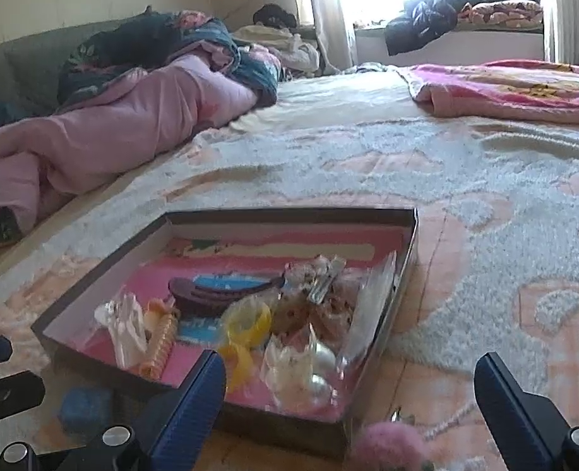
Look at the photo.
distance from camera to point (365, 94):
112.0 cm
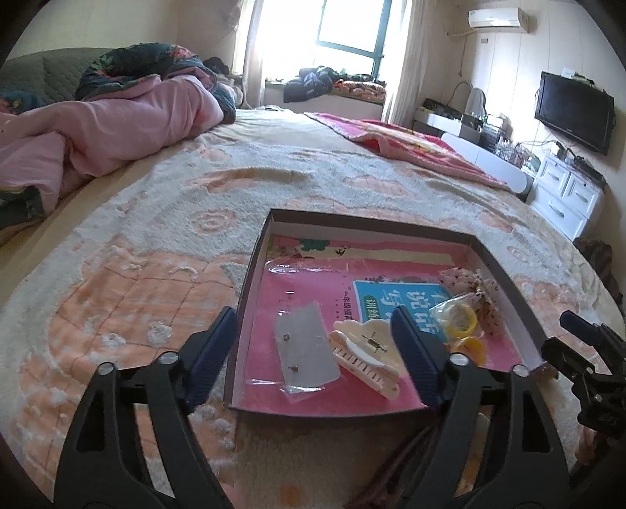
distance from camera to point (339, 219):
29.5 cm
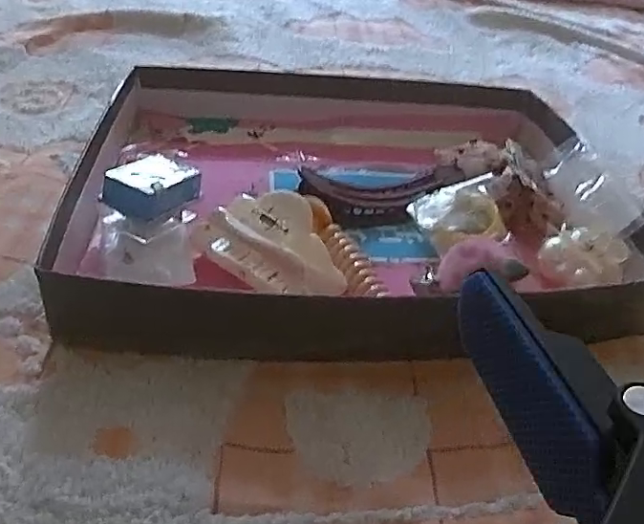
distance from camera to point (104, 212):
30.5 cm
